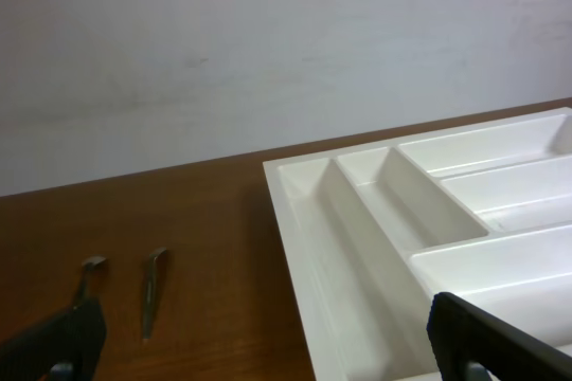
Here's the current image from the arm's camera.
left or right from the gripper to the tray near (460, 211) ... right
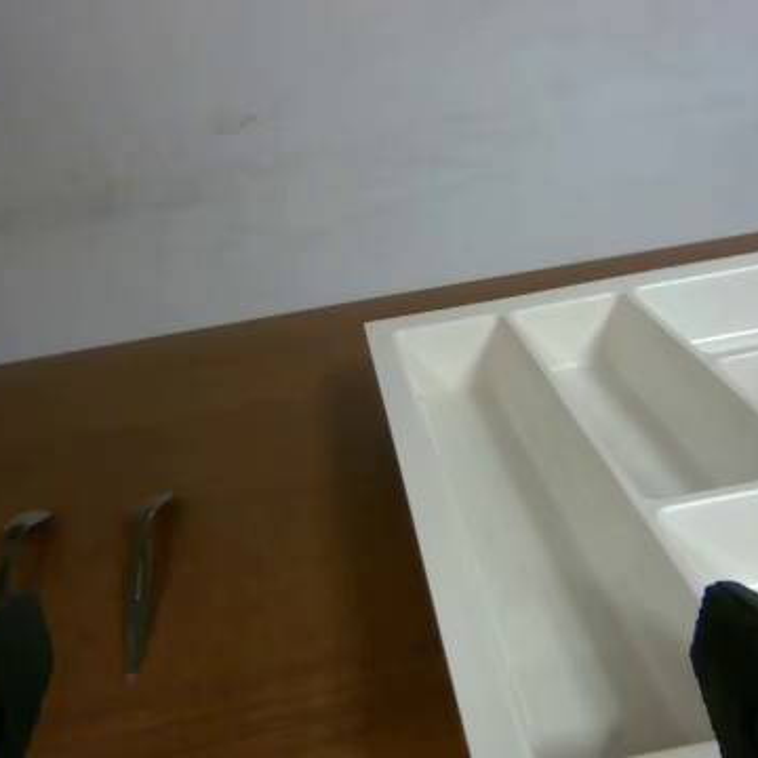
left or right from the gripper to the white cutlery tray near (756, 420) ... right
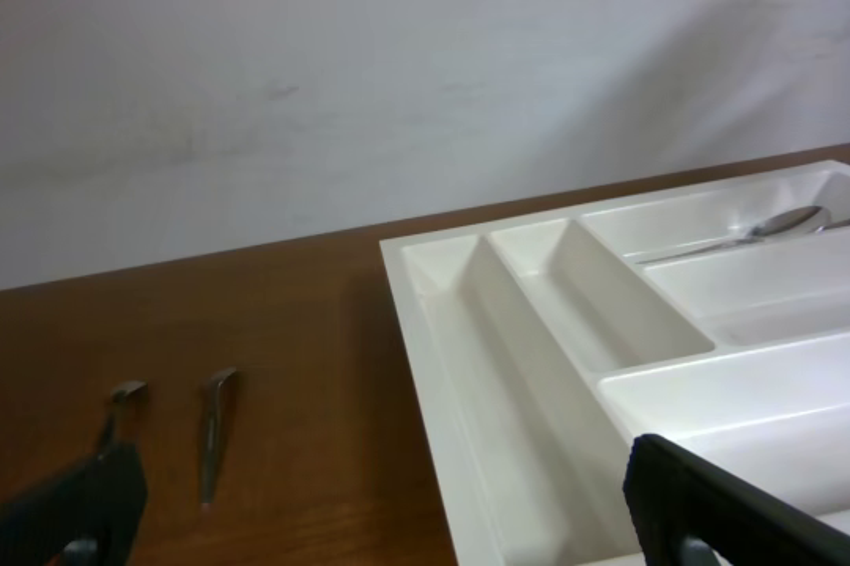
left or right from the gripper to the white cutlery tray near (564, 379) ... right
